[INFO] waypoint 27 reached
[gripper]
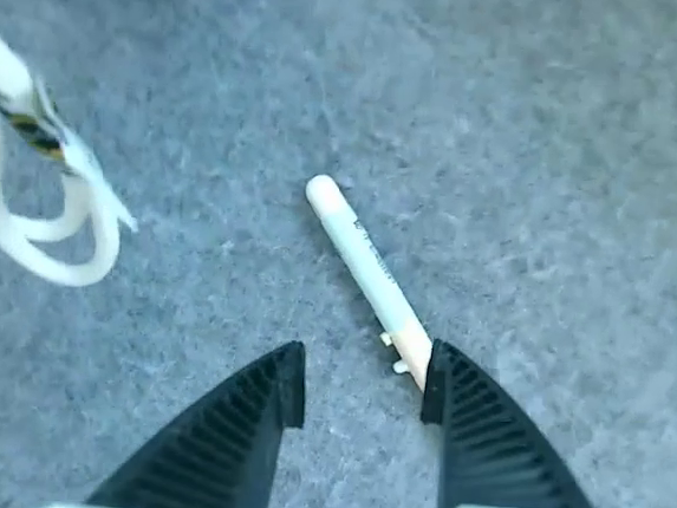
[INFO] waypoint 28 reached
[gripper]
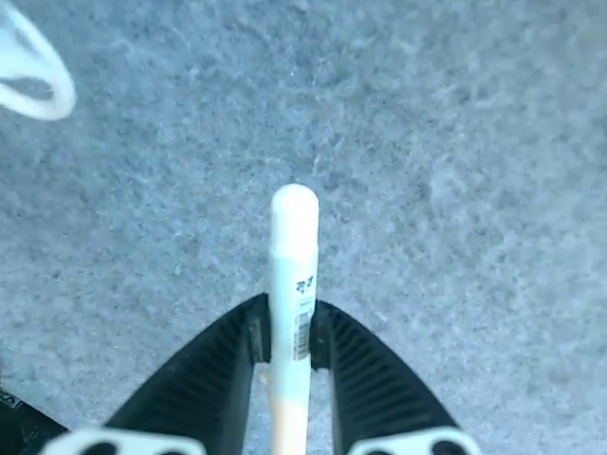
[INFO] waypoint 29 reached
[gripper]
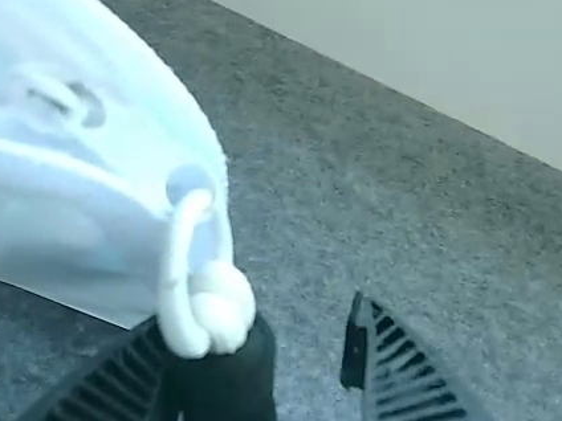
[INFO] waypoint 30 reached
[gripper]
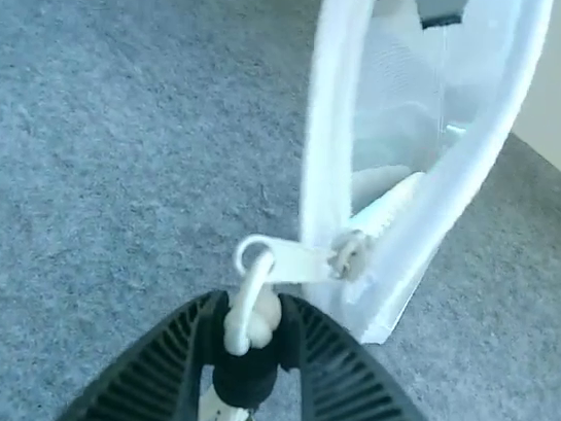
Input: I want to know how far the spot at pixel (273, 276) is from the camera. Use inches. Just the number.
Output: 5
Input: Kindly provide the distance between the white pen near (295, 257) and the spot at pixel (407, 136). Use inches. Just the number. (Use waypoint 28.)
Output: 4
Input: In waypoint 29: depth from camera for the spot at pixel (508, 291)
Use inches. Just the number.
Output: 13
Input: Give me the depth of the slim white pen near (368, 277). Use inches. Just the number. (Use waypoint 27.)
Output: 8
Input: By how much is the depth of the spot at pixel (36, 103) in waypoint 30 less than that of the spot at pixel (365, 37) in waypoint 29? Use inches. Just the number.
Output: 5
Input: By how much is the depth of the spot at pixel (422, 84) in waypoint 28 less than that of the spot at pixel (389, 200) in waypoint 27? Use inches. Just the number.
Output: 1
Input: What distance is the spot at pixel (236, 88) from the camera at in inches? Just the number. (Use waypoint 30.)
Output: 15
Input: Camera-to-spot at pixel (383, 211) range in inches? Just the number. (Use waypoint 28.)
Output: 8
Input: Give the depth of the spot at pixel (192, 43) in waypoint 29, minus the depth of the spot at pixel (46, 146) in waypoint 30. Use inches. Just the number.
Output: 6
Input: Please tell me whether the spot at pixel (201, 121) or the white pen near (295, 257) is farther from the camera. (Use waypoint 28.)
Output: spot at pixel (201, 121)
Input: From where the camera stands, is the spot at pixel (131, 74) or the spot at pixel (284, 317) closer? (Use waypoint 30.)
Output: spot at pixel (284, 317)
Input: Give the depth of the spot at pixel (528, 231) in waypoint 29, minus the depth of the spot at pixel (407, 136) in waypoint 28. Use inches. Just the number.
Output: 7
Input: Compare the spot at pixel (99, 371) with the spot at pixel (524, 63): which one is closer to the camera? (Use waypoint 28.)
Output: spot at pixel (524, 63)
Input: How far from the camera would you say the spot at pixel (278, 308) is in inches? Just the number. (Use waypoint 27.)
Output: 8
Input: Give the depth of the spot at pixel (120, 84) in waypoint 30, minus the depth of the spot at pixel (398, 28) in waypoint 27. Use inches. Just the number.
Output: 5
